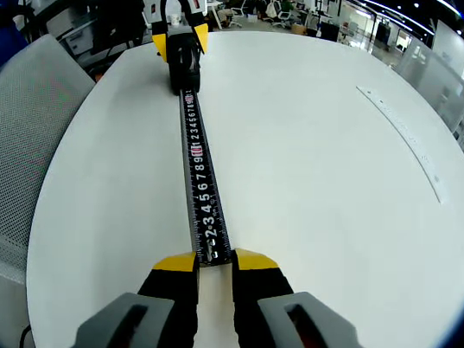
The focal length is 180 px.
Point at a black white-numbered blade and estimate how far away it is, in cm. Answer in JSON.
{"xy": [210, 238], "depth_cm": 11.5}
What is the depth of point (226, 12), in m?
3.198
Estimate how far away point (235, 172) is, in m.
0.170
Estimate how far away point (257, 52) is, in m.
0.368
